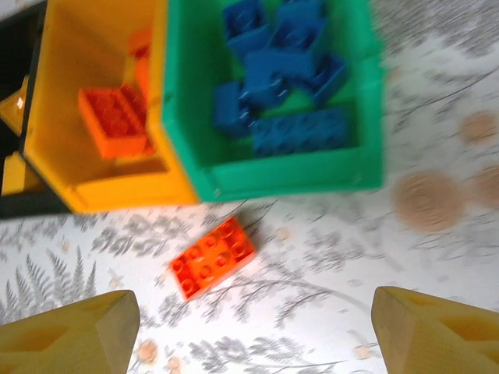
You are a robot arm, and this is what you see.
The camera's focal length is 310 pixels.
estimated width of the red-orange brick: 33mm
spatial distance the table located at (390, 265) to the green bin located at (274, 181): 90mm
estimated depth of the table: 191mm
